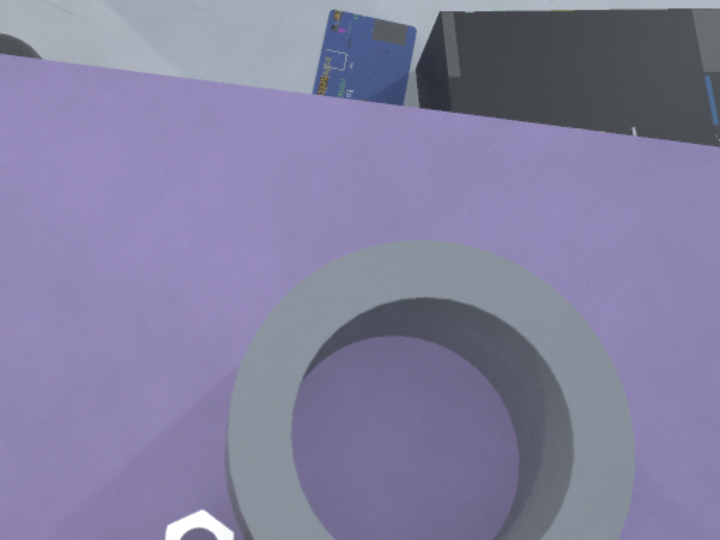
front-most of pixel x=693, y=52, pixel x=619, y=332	Pixel x=619, y=332
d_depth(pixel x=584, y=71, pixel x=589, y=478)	269 mm
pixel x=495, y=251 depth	332 mm
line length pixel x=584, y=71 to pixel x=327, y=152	247 mm
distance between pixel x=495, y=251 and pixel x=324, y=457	90 mm
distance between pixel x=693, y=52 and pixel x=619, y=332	273 mm
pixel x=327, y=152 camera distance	333 mm
